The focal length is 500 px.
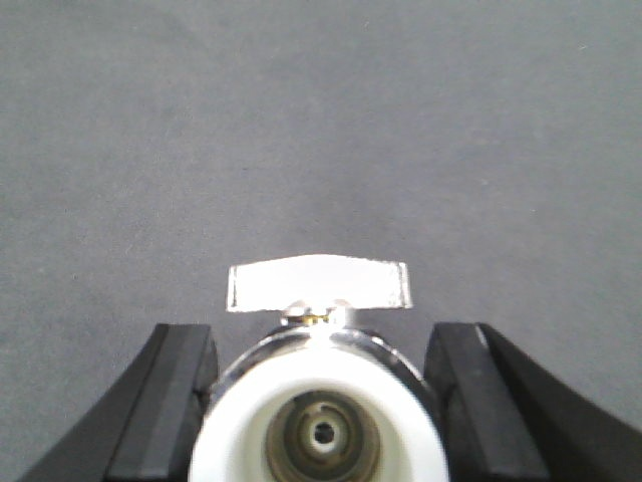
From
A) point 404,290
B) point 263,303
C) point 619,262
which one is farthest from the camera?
point 619,262

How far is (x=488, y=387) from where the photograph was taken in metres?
0.088

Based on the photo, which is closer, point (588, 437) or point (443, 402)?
point (588, 437)

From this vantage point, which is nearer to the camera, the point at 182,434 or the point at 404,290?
the point at 182,434

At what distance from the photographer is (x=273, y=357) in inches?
3.54

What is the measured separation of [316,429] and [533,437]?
4.9 cm

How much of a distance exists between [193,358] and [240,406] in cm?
1.4

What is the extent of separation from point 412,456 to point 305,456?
0.034m

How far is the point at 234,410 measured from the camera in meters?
0.086

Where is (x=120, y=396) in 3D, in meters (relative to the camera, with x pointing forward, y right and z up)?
(0.083, -0.033, -0.029)

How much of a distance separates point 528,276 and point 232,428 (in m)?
0.303

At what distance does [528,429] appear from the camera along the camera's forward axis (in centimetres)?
7.9

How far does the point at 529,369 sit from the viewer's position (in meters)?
0.088

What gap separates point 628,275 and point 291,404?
32.3 cm

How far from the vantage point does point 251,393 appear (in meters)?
0.087

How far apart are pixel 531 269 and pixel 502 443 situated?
0.295m

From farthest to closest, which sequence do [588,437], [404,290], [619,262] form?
[619,262] > [404,290] > [588,437]

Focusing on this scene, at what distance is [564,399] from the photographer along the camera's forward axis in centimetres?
7.9

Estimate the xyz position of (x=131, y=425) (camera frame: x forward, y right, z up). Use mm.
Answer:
(77, -29, -31)

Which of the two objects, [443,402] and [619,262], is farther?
[619,262]

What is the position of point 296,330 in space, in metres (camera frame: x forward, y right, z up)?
(0.101, -0.005, -0.022)

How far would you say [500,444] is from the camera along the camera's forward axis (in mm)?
76

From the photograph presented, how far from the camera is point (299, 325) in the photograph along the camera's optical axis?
0.103 m
